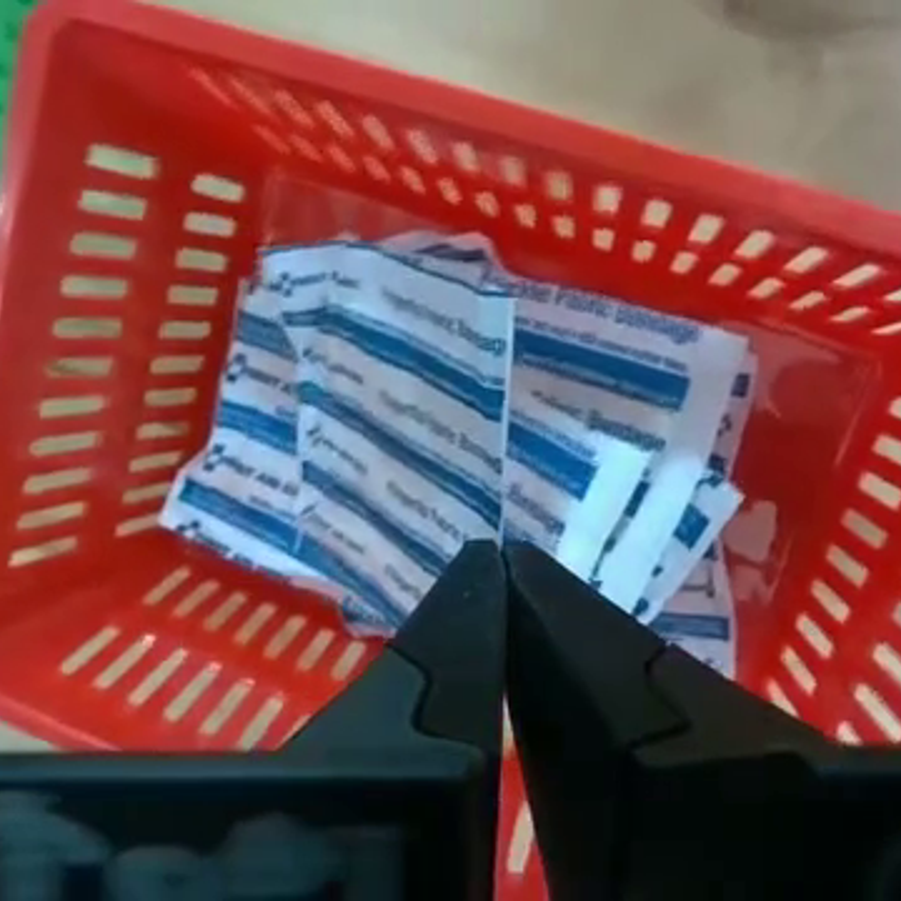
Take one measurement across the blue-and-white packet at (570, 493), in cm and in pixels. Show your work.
Real size: about 2.1 cm
Endpoints: (508, 461), (617, 517)
Apparent size = sqrt((617 - 508)^2 + (517 - 461)^2) = 123 px
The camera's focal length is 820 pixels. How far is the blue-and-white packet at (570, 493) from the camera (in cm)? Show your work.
Depth = focal length * real size / apparent size = 820 * 2.1 / 123 = 14.0 cm
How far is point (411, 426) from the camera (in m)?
0.147
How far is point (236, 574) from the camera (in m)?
0.177
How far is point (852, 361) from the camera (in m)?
0.145
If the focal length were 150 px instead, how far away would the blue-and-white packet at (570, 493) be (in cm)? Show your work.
Depth = focal length * real size / apparent size = 150 * 2.1 / 123 = 2.6 cm
